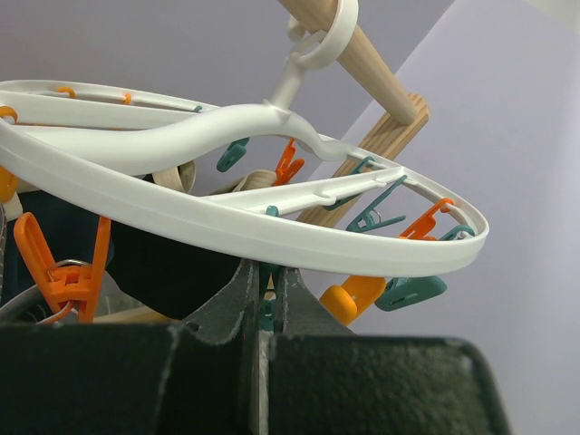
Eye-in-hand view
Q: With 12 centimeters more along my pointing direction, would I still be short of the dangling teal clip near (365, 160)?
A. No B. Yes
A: B.
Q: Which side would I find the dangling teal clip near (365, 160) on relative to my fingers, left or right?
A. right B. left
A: A.
